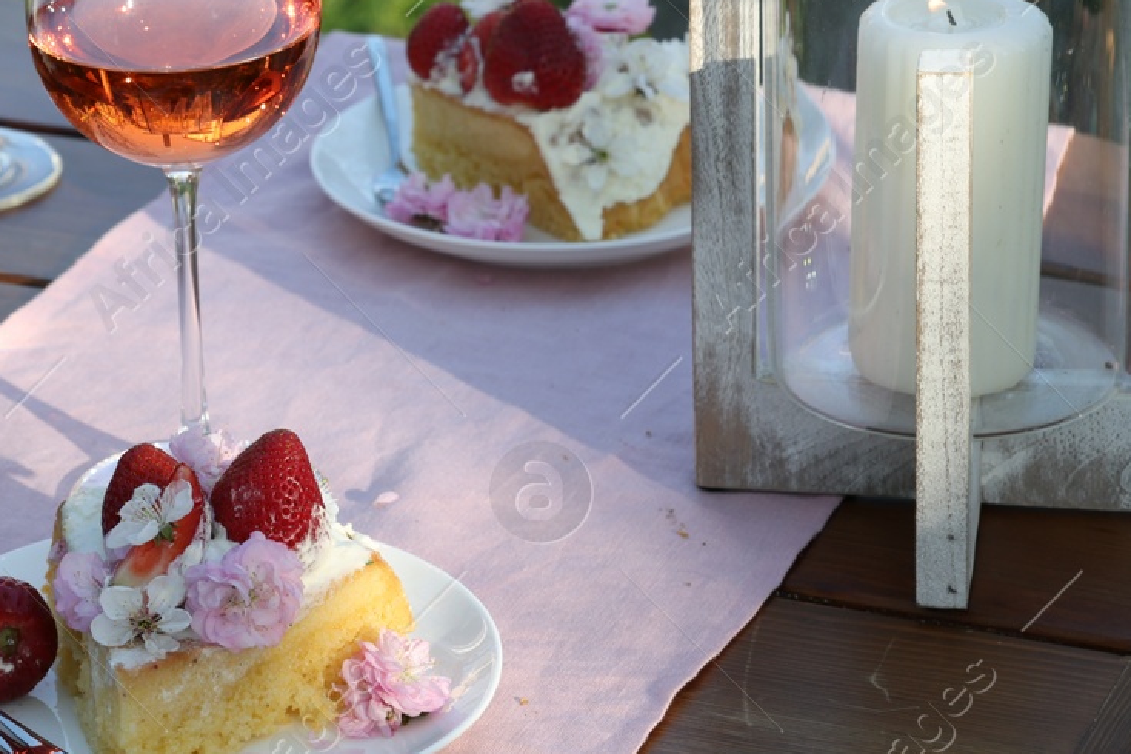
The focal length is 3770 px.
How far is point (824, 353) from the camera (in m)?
1.20
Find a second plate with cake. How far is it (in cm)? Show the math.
Location: (365, 163)
Opposite edges: (320, 188), (804, 202)
Span in pixels = √((804 - 320)² + (202 - 188)²) = 484 px
Physical span ≈ 18.0 cm
Distance = focal length × physical span / span in pixels = 3770 × 18.0 / 484 = 140.2 cm
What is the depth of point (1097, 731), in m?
1.09
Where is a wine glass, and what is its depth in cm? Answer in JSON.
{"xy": [176, 0], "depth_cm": 112.6}
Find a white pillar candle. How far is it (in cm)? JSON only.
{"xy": [993, 180], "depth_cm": 114.6}
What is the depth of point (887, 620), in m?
1.14
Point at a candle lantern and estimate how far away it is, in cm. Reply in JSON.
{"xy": [956, 205], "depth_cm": 112.4}
